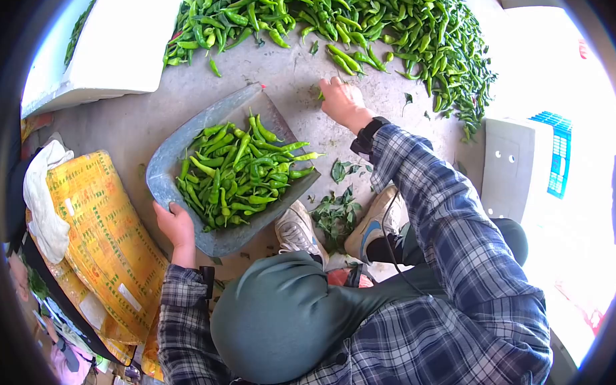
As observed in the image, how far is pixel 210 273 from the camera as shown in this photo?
356mm

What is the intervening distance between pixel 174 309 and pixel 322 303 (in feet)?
0.82

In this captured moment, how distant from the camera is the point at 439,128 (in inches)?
20.97

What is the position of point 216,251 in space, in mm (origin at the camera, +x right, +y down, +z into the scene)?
(-210, 134, 422)

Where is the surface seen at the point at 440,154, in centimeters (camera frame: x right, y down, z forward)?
(43.5, -12.9, 56.8)

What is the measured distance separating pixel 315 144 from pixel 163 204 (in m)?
0.37

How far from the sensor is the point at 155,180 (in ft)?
1.18

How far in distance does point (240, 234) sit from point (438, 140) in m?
0.64

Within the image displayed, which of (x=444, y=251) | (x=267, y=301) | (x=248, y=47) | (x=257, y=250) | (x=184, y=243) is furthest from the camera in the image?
(x=257, y=250)

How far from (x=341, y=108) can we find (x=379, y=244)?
35.8cm

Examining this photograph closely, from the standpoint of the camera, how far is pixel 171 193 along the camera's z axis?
0.40 meters

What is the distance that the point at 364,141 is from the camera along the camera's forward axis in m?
0.35

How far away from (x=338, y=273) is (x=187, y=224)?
47.2 centimetres

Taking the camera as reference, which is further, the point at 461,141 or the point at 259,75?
the point at 461,141

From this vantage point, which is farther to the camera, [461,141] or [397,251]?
[461,141]

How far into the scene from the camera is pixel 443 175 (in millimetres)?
237

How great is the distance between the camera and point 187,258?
12.66 inches

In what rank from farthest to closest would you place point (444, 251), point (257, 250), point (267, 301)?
point (257, 250)
point (444, 251)
point (267, 301)

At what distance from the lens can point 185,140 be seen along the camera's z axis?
0.39m

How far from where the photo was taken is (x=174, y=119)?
40.4 cm

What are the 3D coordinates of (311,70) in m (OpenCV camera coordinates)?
(0.007, -0.288, 0.422)

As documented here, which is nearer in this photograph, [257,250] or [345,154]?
[345,154]

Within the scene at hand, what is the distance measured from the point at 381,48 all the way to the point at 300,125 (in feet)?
1.03
